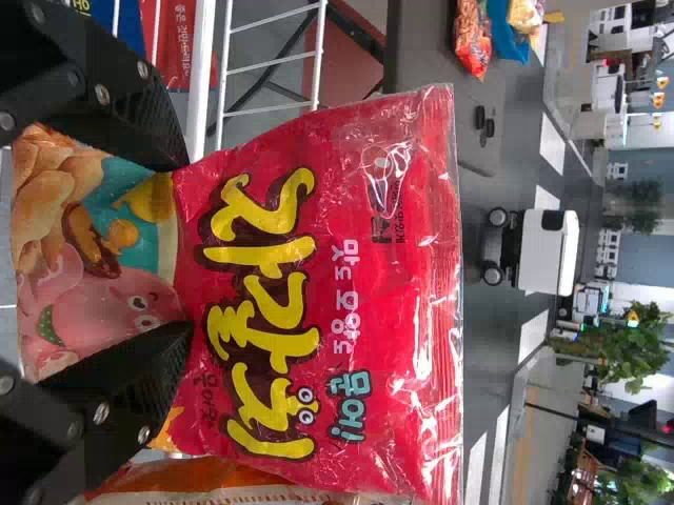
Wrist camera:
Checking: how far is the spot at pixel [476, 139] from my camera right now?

The depth of the spot at pixel [476, 139] is 119.3 centimeters.

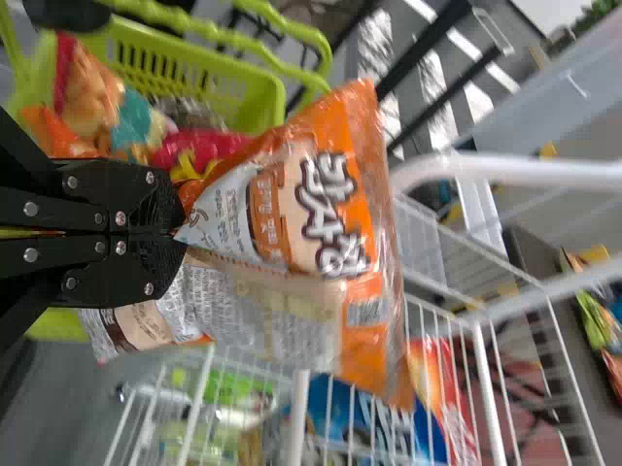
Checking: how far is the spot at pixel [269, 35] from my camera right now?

The depth of the spot at pixel [269, 35] is 217.9 centimeters.

